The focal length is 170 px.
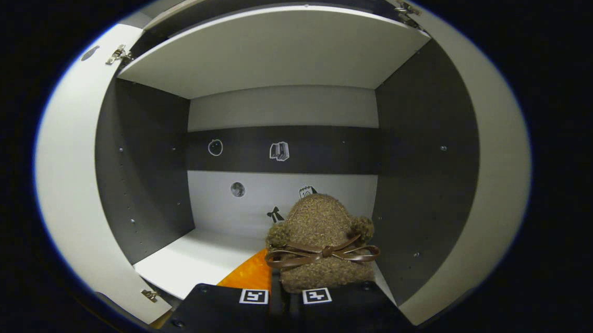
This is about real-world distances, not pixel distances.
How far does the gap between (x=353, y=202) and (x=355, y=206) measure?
0.012 m

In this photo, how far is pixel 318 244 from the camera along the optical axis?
113mm

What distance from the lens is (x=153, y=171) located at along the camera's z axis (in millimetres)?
266

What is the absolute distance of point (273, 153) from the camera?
0.372 m

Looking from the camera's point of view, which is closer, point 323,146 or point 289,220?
point 289,220

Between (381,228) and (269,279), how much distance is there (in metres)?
0.306

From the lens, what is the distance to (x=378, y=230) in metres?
0.312

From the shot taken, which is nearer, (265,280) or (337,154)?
(265,280)

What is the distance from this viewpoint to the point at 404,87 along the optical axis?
0.208 metres

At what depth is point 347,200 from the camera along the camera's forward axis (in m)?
0.368

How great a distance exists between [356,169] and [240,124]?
296 mm

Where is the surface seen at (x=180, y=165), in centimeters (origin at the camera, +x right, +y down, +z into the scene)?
(-30.6, -0.5, 36.6)

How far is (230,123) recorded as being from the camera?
0.375m

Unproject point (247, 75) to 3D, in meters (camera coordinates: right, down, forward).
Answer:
(-0.099, -0.221, 0.294)

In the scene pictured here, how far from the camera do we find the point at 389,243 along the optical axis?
252 millimetres

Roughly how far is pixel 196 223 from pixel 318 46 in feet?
1.882

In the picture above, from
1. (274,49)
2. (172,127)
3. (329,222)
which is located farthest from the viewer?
(172,127)

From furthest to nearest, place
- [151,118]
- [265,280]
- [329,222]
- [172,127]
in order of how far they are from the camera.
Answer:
[172,127] > [151,118] > [329,222] > [265,280]

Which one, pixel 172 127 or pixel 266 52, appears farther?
pixel 172 127

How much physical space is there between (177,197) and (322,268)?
419 millimetres

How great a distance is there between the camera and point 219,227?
0.402 meters

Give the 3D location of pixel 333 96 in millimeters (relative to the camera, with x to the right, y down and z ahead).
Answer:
(88, -185, 354)

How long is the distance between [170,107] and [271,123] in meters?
0.272
